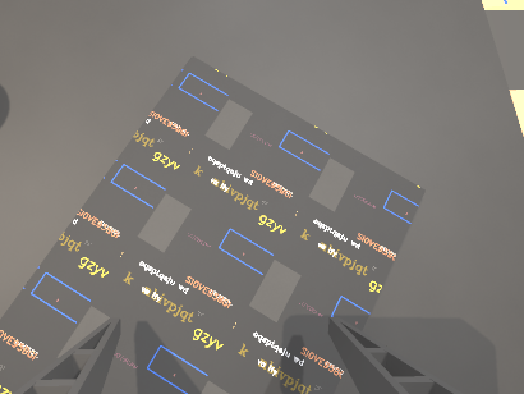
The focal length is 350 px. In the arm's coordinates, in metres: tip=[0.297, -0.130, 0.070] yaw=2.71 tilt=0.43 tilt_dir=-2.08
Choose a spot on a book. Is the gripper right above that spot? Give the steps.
Book: pixel (205, 278)
Going straight down, the gripper lands at: (221, 320)
Error right in the image ≈ -0.007 m
Error up in the image ≈ 0.018 m
Image right, in the arm's axes = (cos(yaw), sin(yaw)) = (cos(2.71), sin(2.71)) = (-0.908, 0.418)
Image up, in the arm's axes = (-sin(yaw), cos(yaw)) = (-0.418, -0.908)
Move = error right × image right + error up × image up = -0.007 × (-0.908, 0.418) + 0.018 × (-0.418, -0.908) = (-0.001, -0.019) m
Target = tip + move = (0.297, -0.130) + (-0.001, -0.019) = (0.296, -0.149) m
Distance to move = √((-0.001)² + (-0.019)²) = 0.019 m
Lined up (within 0.02 m)? 0.019 < 0.02, so yes
